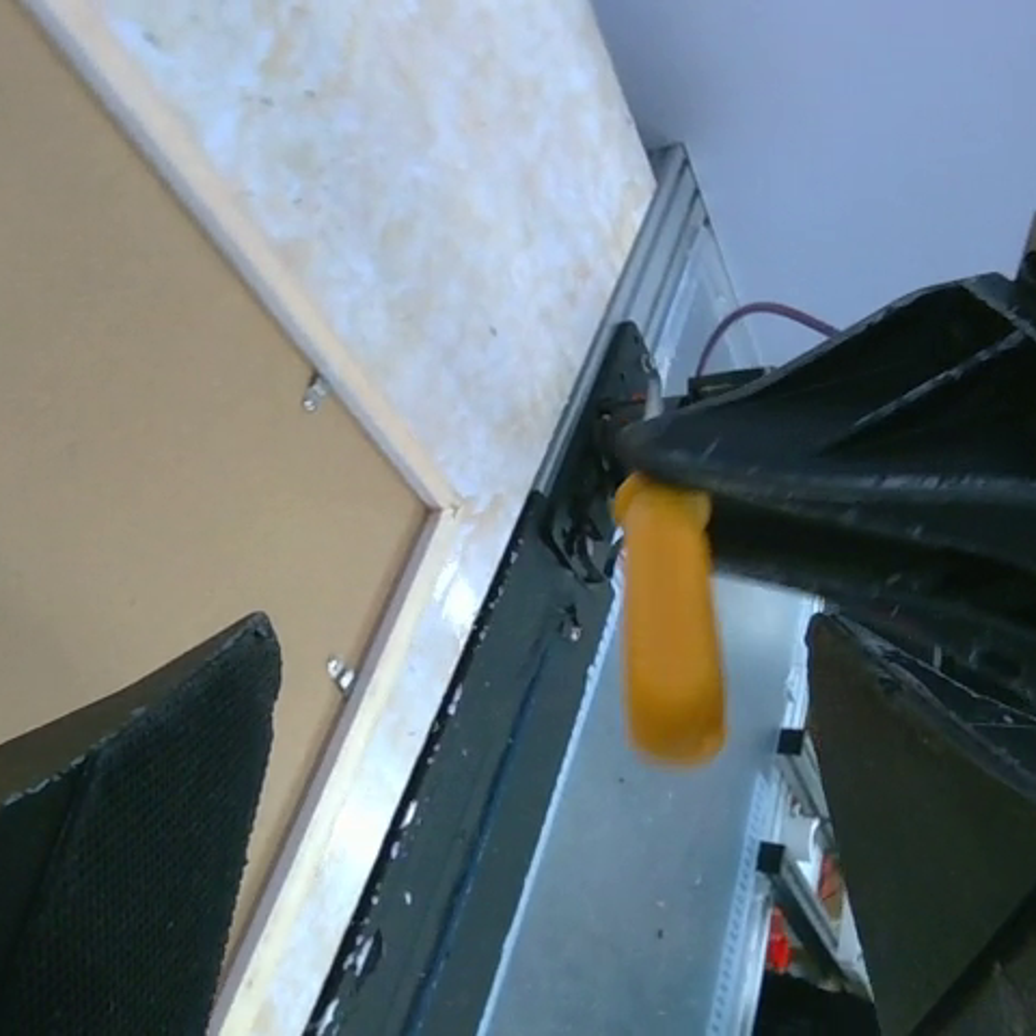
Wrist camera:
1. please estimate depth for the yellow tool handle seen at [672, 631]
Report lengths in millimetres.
148 millimetres.
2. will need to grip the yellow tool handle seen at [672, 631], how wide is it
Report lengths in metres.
0.014 metres.
